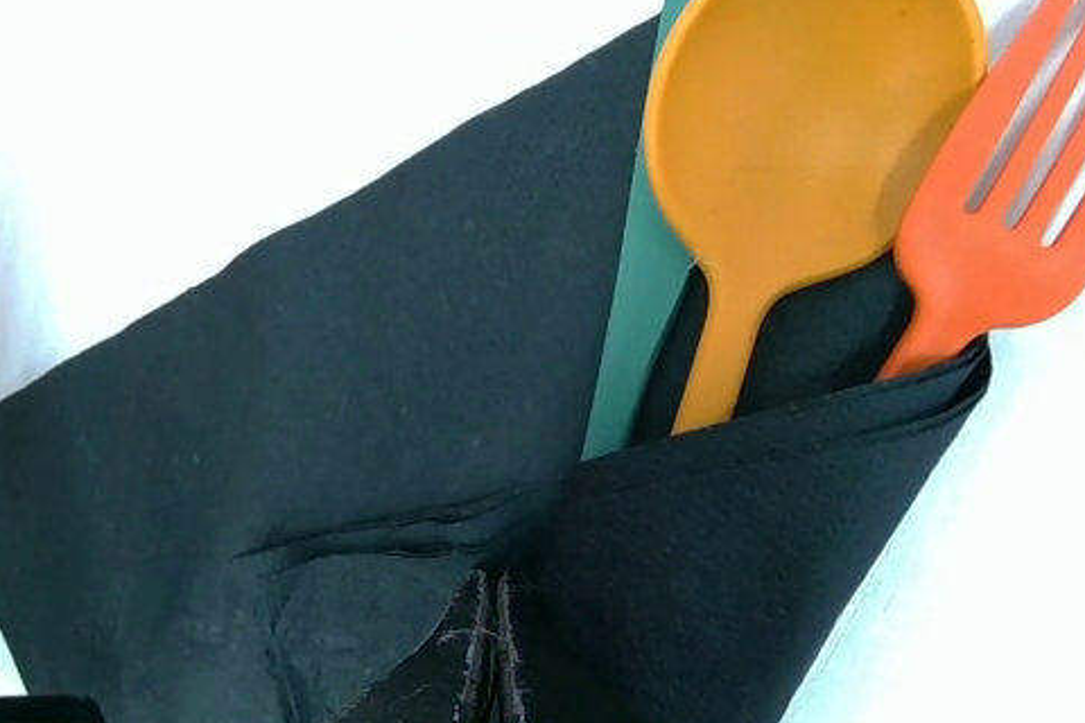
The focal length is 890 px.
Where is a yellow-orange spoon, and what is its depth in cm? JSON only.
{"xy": [817, 75], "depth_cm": 11.1}
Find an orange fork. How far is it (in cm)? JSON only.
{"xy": [984, 269], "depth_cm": 10.8}
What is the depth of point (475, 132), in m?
0.138
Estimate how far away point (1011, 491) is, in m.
0.122
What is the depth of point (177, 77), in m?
0.157
